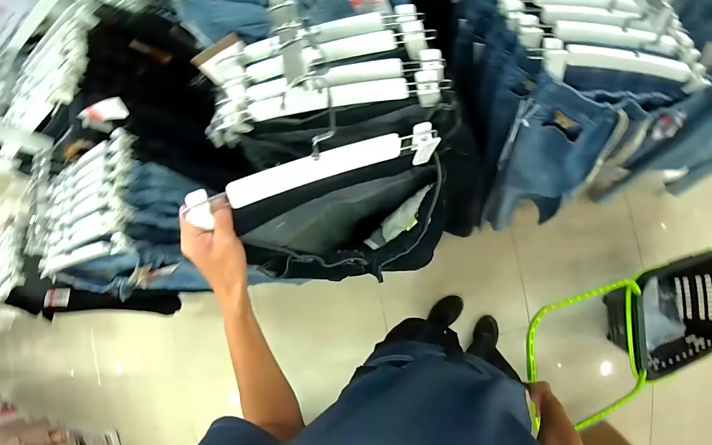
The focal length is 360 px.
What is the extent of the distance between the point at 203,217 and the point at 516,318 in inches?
57.06

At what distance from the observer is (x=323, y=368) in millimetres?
1573

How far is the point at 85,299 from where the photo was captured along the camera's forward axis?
87.1 cm

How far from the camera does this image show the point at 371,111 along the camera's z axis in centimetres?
44.3

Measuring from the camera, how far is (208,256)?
37.5cm

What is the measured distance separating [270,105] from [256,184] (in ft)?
0.44

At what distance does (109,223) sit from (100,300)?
0.63m

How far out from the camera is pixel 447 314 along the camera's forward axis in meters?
1.38

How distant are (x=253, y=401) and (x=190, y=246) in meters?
0.21

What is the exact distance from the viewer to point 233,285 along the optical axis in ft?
1.30

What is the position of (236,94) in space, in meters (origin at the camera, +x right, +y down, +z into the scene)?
(-0.161, -0.181, 0.453)

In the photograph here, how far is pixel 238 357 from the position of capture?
0.40 m

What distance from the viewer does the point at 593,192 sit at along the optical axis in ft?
4.68

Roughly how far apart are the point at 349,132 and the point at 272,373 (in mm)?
343

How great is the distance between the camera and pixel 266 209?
0.41m

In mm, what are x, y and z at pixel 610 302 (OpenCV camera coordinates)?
(1158, 317, 1273)

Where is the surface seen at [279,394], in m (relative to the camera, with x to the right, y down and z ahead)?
(-0.097, 0.220, 0.413)
